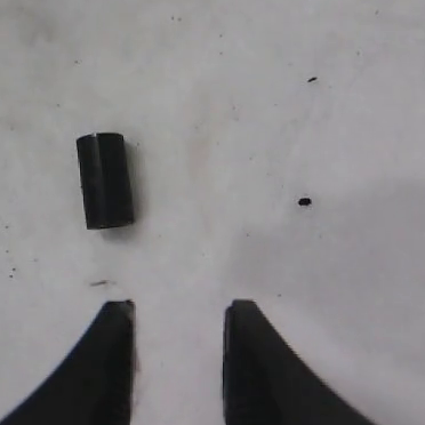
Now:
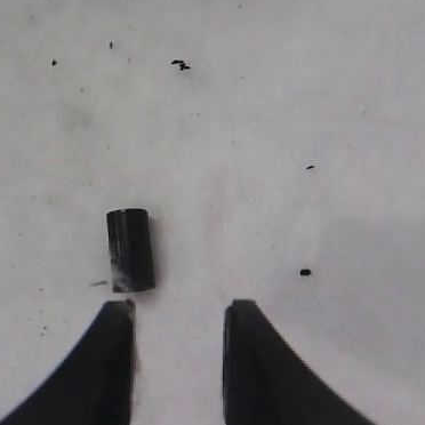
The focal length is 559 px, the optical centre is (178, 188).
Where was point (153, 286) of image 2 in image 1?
[132, 220]
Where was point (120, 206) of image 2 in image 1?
[92, 130]
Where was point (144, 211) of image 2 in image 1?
[120, 136]
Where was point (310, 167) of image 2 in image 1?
[311, 79]
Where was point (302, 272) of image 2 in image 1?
[300, 202]
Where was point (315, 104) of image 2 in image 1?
[319, 3]
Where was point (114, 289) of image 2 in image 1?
[88, 225]
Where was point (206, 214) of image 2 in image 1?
[191, 137]
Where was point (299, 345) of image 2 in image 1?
[297, 282]
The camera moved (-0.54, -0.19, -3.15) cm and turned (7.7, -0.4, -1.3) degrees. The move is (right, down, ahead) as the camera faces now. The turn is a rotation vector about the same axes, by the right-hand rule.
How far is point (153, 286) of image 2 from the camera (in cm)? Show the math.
Match in image 1: (132, 220)
Lens distortion: small
With the camera's turn undone = (132, 220) rotated by (-7.7, 0.4, 1.3) degrees = (134, 295)
Parallax in x = 134 - 153 = -19 px
Pixels from centre = 134 - 178 = -44 px
Depth = (focal length * move right - pixels from centre * move ahead) / parallax = (559 * (-0.54) - (-44) * (-3.15)) / (-19) = (-301.86 - 138.6) / (-19) = -440.46 / (-19) = 23.2 cm
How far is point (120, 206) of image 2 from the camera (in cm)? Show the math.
Match in image 1: (92, 130)
Lens distortion: small
With the camera's turn undone = (92, 130) rotated by (-7.7, 0.4, 1.3) degrees = (97, 203)
Parallax in x = 97 - 120 = -23 px
Pixels from centre = 97 - 178 = -81 px
Depth = (focal length * move right - pixels from centre * move ahead) / parallax = (559 * (-0.54) - (-81) * (-3.15)) / (-23) = (-301.86 - 255.15) / (-23) = -557.01 / (-23) = 24.2 cm
